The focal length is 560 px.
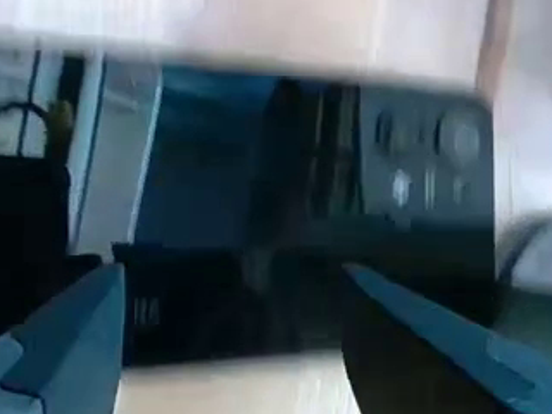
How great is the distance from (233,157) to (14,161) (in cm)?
5.2

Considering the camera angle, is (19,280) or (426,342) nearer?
(426,342)

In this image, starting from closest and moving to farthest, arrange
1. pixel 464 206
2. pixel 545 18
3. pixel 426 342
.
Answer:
1. pixel 426 342
2. pixel 464 206
3. pixel 545 18

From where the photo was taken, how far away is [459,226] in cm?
16.2

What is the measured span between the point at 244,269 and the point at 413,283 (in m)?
0.05

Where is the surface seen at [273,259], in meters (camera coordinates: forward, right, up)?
(0.136, -0.001, -0.013)

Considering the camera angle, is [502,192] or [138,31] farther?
[502,192]

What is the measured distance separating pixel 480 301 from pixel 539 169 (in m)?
0.06

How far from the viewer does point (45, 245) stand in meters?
0.11

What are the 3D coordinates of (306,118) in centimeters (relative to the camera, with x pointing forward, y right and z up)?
(14.1, 0.7, 2.2)

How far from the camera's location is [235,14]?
15.0 centimetres

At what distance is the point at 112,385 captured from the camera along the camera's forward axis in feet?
0.29

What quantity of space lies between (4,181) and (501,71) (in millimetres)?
161

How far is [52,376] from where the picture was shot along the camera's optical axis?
6.0 cm

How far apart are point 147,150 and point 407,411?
79 millimetres

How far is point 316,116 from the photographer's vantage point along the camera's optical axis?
0.14 meters

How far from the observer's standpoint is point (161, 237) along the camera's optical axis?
0.13 meters

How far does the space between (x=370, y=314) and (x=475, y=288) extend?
8.4cm

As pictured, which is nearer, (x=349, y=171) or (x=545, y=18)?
(x=349, y=171)

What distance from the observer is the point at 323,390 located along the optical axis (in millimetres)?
160

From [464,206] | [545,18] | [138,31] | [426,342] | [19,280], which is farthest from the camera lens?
[545,18]

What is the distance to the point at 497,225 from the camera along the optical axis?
190 millimetres

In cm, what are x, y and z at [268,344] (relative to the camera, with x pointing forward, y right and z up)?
(13.9, -0.3, -3.4)
